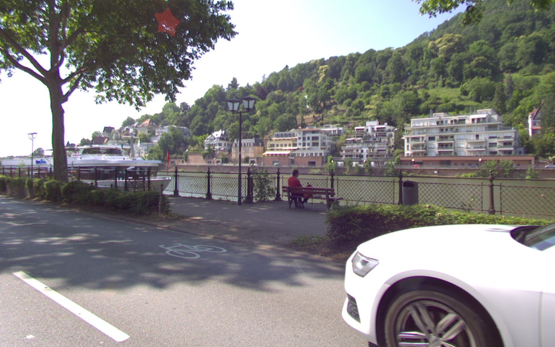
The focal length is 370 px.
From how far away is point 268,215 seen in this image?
11.0 m

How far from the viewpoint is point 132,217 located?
10574mm

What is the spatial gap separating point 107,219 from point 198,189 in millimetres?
5037

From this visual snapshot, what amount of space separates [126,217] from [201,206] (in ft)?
9.85

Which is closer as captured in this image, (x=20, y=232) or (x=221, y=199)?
(x=20, y=232)

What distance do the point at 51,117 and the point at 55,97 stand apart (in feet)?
3.46

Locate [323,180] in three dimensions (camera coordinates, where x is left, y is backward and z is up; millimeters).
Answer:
(-1671, -13774, -263)

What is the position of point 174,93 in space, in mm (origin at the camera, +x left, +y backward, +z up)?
(6691, -23508, 5074)

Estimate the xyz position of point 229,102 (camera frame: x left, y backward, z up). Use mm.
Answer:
(1754, -13296, 2537)

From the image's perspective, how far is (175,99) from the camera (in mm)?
24167

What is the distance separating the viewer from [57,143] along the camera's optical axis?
19.0 meters

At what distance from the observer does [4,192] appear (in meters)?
20.0

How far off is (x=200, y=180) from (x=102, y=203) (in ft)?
14.2

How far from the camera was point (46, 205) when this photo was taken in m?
14.4

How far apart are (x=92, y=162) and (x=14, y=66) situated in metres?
20.9

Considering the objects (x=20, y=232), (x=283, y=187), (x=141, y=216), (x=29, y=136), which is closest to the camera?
(x=20, y=232)

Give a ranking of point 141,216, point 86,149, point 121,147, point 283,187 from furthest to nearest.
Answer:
point 86,149
point 121,147
point 283,187
point 141,216

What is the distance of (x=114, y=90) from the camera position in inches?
1090

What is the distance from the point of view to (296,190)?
12.1 meters

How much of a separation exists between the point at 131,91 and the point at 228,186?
17.6 metres

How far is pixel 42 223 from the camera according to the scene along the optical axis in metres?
9.74

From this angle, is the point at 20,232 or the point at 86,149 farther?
the point at 86,149

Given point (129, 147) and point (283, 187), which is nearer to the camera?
point (283, 187)
